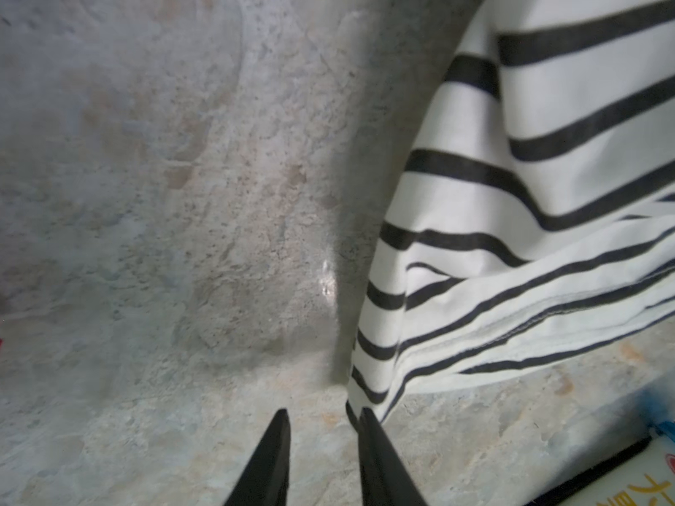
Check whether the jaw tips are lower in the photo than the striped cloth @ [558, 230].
yes

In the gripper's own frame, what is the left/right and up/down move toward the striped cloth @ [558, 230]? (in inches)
right: 2.5 inches and up: 2.4 inches

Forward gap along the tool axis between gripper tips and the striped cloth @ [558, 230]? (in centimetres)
0.8 centimetres

